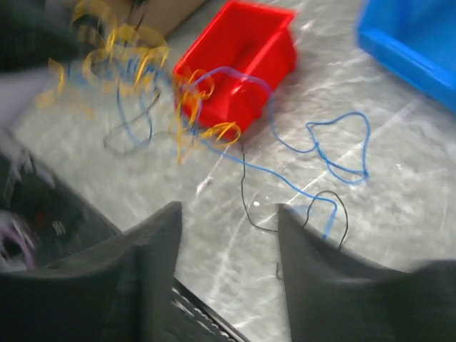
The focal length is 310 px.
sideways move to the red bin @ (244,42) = 1.1cm to the right.
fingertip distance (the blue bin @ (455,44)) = 39.4cm.
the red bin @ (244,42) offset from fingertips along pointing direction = 40.0cm.
